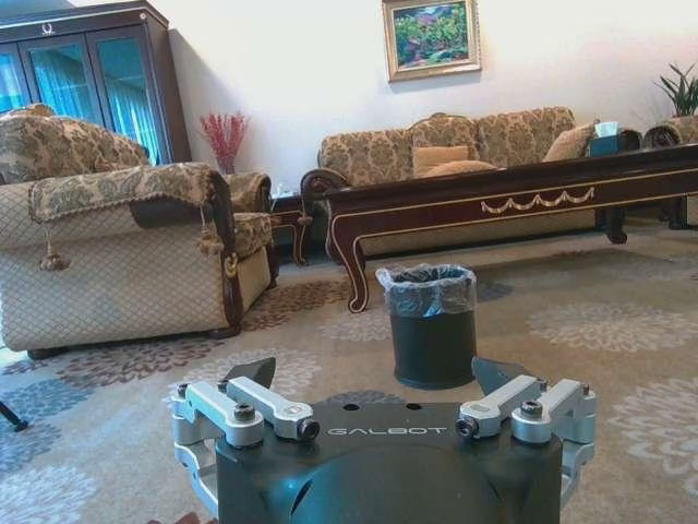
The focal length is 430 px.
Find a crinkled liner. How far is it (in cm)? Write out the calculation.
Position in the image: (425, 289)
Edges: (385, 290), (476, 290)
Size in the image = 476 − 385 = 91 px
Real size ≈ 22.2 cm
Depth = focal length × real size ÷ size in the image = 430 × 22.2 ÷ 91 = 104.9 cm
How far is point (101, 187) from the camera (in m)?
1.431
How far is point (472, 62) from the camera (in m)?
3.616
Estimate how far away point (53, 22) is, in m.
3.189
